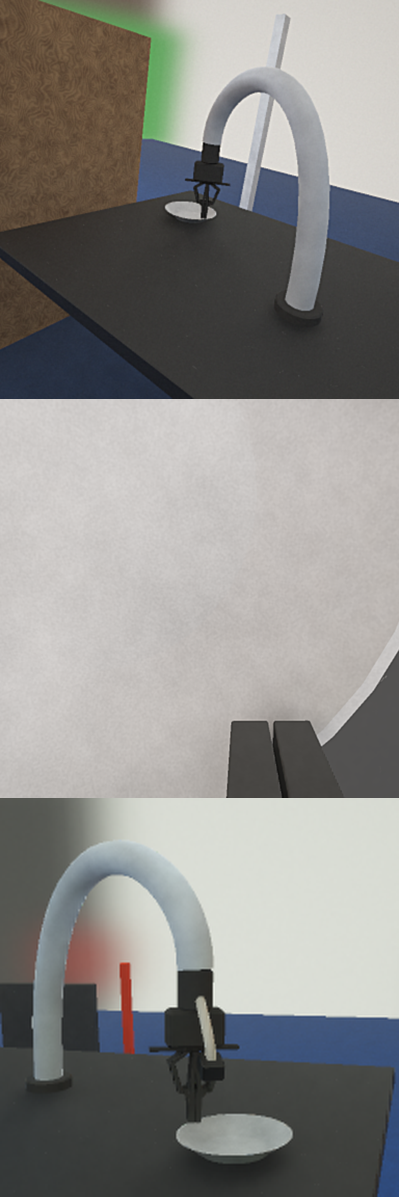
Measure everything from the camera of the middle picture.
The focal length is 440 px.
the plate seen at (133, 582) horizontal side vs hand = left
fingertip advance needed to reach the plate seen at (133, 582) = 2 centimetres
